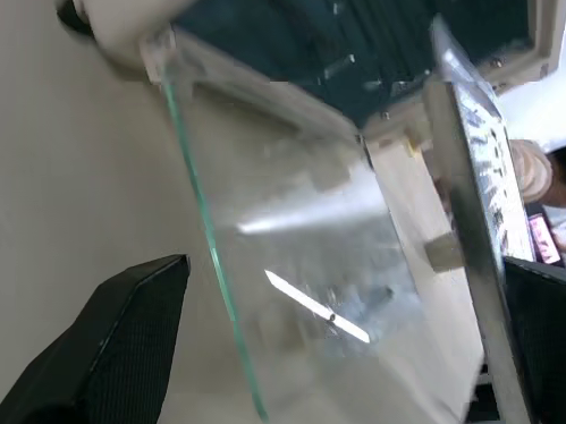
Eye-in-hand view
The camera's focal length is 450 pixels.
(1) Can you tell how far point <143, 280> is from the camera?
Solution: Approx. 77 millimetres.
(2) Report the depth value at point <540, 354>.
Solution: Approx. 75 millimetres.
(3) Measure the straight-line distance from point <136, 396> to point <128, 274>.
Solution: Approx. 21 millimetres.
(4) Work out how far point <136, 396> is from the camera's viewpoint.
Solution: Approx. 71 millimetres.
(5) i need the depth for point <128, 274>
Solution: Approx. 80 millimetres.
